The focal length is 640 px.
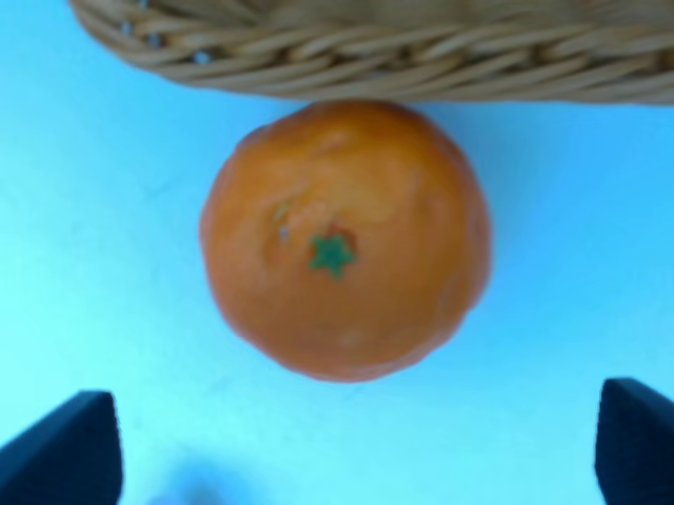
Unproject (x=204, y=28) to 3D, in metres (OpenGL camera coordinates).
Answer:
(-0.027, 0.045, -0.129)

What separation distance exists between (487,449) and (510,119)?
10.8cm

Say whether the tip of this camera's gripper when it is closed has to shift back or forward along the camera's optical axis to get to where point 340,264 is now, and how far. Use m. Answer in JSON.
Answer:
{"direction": "forward", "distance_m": 0.033}

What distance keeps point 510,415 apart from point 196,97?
0.145 m

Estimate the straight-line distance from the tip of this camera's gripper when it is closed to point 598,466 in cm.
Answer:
4.7

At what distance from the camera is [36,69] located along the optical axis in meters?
0.206

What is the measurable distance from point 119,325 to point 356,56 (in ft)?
0.430

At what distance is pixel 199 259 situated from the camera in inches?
8.35

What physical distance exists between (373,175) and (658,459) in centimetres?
8.1

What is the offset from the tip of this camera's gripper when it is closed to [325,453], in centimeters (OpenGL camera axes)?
(-0.7, -3.8, -9.7)

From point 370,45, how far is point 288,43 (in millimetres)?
16

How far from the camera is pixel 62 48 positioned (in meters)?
0.206

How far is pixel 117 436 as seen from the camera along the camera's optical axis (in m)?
0.121

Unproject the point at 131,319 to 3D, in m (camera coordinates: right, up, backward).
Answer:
(-0.069, -0.022, -0.215)

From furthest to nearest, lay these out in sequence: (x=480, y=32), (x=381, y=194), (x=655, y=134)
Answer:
(x=655, y=134)
(x=381, y=194)
(x=480, y=32)

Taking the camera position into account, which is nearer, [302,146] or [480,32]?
[480,32]

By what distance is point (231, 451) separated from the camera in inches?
8.59

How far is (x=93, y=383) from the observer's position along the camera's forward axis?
21.8 cm

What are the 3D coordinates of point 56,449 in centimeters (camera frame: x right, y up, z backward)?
(-4.2, -2.9, -9.7)

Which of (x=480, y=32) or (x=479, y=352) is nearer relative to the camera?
(x=480, y=32)

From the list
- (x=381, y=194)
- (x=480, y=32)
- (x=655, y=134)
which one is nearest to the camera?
(x=480, y=32)

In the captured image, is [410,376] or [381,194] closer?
[381,194]

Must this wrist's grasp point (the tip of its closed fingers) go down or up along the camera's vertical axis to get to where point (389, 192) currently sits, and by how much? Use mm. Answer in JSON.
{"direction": "up", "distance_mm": 44}

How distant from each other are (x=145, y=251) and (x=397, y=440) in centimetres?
10.5

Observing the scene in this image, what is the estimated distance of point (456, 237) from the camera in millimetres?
156

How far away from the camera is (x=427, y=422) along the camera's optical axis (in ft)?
0.704

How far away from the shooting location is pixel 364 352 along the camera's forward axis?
6.28 inches
